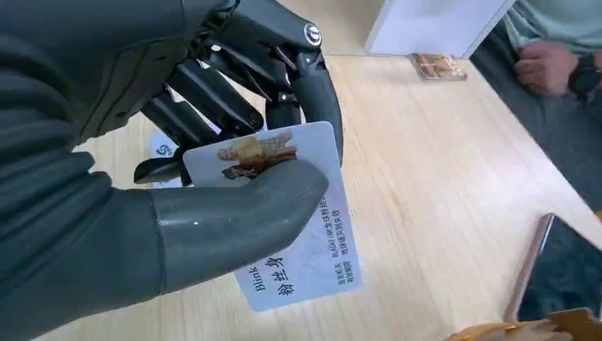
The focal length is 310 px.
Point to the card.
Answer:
(314, 254)

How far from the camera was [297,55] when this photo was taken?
0.465 feet

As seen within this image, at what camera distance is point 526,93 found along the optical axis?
0.638 meters

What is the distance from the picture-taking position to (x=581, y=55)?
23.85 inches

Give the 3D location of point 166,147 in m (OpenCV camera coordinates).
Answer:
(-0.126, -0.024, 0.291)

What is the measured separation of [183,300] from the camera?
8.73 inches

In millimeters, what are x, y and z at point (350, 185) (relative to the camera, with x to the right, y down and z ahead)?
(52, 13, 318)

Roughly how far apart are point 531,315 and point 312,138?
0.298 metres

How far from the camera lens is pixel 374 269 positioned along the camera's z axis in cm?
27.2

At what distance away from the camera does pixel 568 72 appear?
1.978 feet

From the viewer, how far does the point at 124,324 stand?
205 millimetres

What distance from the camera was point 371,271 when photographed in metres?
0.271
